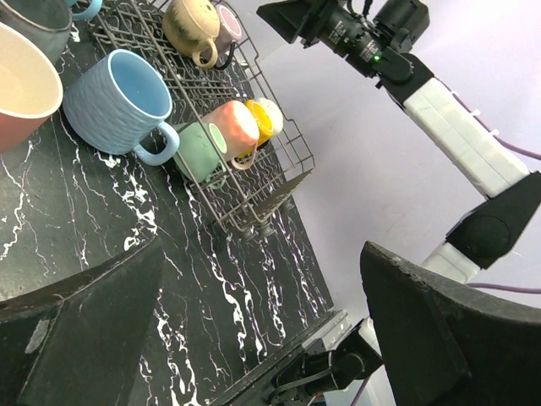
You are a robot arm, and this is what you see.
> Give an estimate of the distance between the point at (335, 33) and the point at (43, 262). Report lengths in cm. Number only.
48.9
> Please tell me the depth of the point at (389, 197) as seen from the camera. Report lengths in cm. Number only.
78.3
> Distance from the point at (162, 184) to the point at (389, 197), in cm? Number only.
53.8
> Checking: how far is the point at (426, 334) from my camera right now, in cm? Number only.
8.7
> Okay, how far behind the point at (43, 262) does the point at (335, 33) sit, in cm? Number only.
20.4
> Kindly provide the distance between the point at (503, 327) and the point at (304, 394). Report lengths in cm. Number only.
55.3
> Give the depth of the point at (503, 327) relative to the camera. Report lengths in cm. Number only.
5.9
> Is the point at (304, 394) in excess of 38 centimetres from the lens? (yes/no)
Yes.
